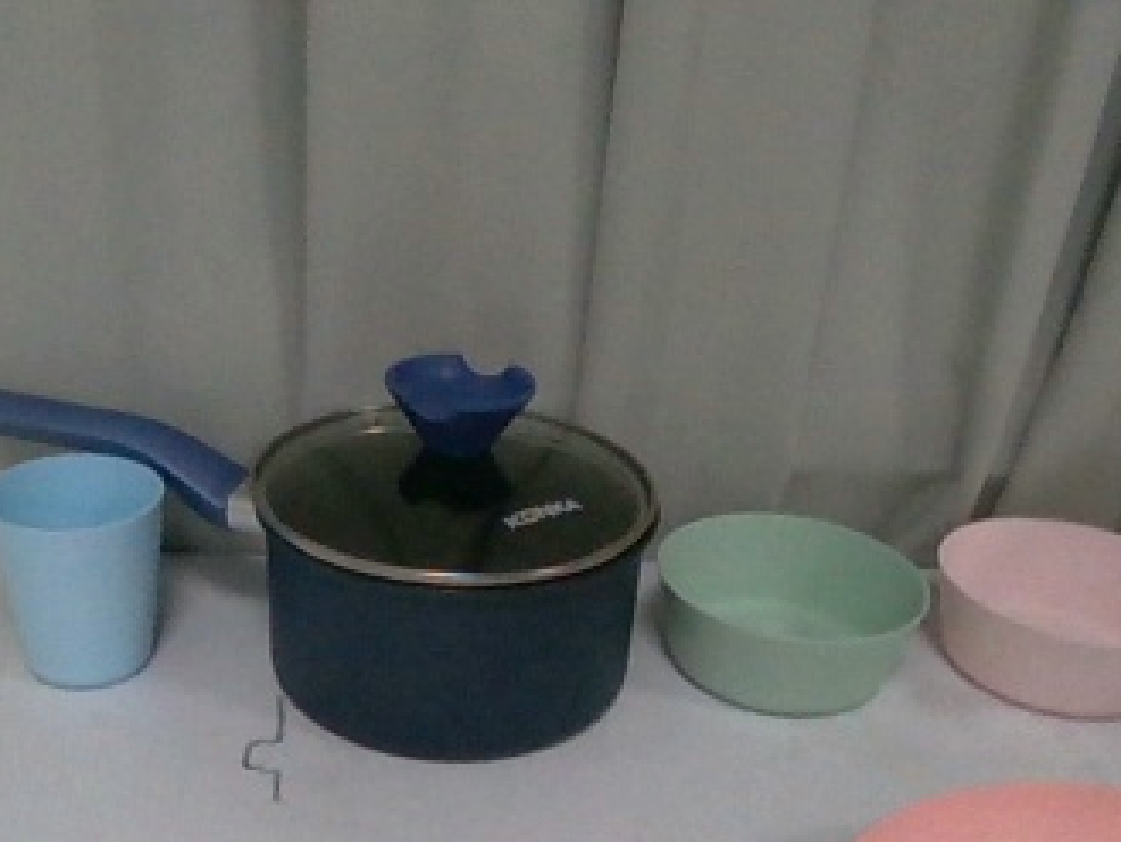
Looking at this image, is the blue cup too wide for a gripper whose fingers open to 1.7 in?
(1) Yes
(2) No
1

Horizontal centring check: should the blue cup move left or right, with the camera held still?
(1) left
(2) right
2

